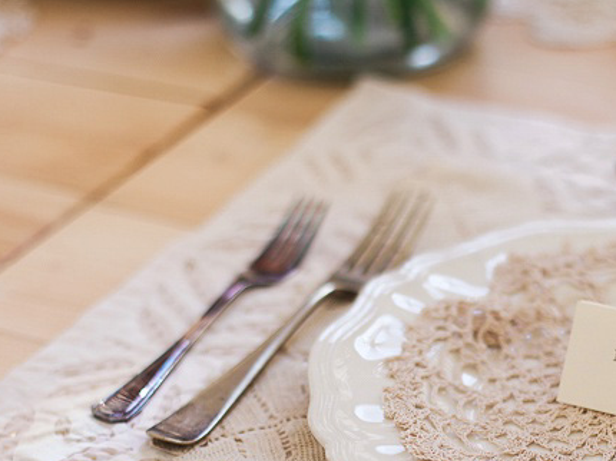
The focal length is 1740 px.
[request] Depth of the silver fork near [338, 284] from the viewer? No need to be exact.
[reply] About 75 centimetres
